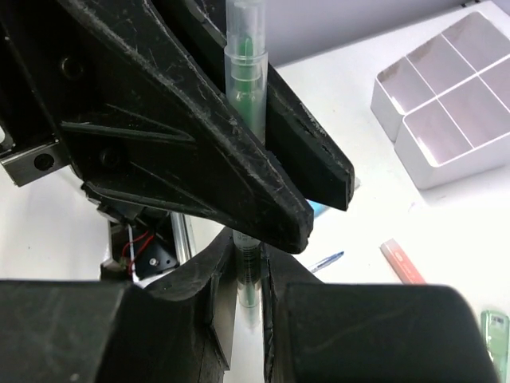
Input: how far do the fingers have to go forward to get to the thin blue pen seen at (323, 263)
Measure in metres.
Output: 0.125 metres
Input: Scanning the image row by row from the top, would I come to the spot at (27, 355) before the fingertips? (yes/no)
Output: no
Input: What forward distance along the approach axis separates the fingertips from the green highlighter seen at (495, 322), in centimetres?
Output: 3.7 centimetres
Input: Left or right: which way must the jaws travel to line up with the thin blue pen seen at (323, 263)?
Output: right
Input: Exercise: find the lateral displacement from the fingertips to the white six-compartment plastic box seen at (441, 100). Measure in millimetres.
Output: 256 millimetres right
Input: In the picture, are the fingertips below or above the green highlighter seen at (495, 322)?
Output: above
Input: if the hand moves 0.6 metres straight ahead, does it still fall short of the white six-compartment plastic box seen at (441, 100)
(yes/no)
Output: no
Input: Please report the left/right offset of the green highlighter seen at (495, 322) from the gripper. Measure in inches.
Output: 11.2 inches right
